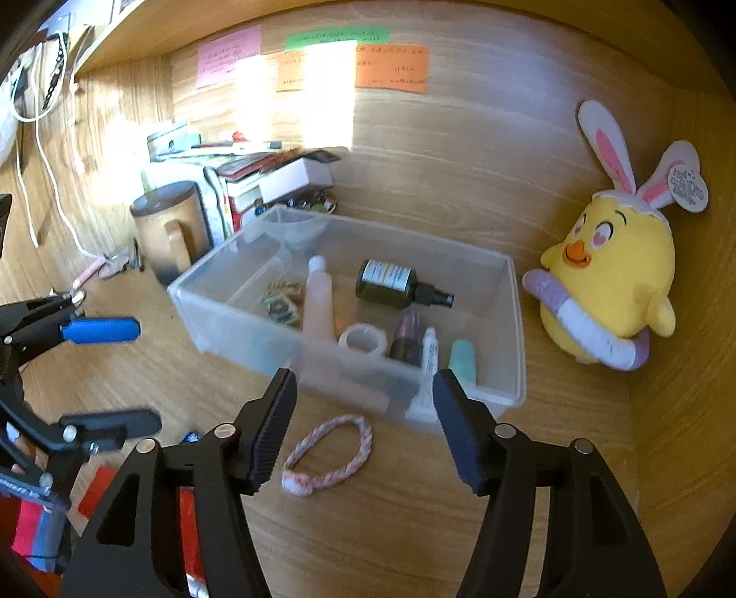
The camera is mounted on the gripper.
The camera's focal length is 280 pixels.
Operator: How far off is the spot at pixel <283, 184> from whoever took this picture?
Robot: ~31.6 centimetres
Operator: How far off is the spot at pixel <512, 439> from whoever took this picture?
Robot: ~6.6 centimetres
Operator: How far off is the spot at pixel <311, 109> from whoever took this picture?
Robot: ~31.2 centimetres
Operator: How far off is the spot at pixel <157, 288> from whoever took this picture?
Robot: ~30.2 centimetres
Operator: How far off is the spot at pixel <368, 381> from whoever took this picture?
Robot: ~16.8 centimetres
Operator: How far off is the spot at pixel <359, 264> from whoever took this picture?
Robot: ~30.6 centimetres
